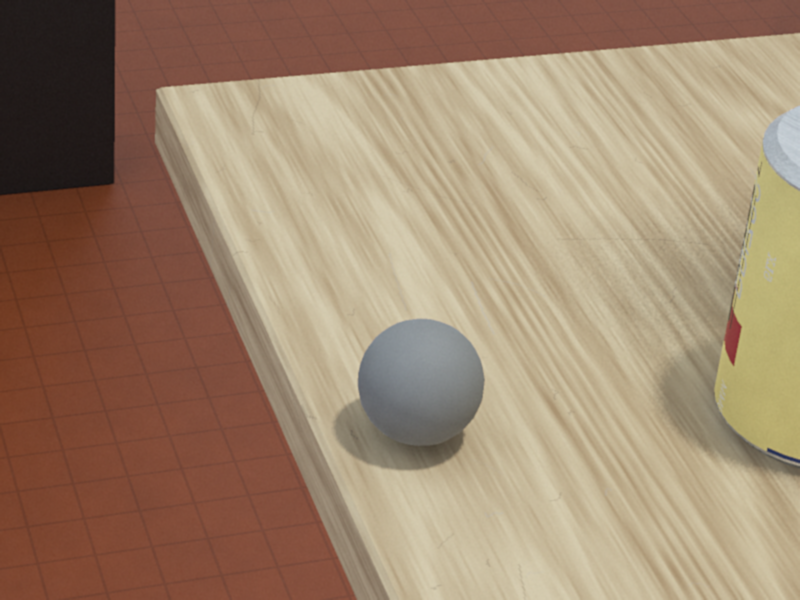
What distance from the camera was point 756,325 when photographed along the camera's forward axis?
0.738 meters

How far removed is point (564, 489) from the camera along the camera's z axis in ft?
2.415

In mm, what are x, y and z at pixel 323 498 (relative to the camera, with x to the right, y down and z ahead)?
(-26, 67, 752)

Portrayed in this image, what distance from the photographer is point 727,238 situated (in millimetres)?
875

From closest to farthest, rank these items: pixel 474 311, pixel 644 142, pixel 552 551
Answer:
pixel 552 551 → pixel 474 311 → pixel 644 142

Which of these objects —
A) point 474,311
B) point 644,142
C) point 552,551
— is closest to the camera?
point 552,551

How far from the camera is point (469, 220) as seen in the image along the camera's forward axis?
0.872 m

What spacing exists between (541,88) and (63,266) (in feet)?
5.161

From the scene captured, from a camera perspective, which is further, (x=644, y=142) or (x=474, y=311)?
(x=644, y=142)

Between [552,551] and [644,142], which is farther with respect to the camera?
[644,142]

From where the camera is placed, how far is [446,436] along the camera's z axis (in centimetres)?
73.5

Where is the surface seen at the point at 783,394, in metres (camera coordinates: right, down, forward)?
(0.128, 0.032, 0.739)

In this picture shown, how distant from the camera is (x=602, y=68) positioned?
3.237ft

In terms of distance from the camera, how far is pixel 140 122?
2755 millimetres

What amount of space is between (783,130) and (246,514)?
1.471m

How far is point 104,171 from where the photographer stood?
261.0cm

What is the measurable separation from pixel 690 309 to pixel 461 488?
0.146 m

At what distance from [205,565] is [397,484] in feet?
4.504

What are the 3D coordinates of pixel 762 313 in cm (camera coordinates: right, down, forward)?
(12.0, 0.4, 73.3)

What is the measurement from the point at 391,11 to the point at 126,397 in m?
0.961

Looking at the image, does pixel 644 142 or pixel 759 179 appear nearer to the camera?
pixel 759 179

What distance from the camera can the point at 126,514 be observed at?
2.131 meters

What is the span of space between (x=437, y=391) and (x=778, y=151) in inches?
5.32
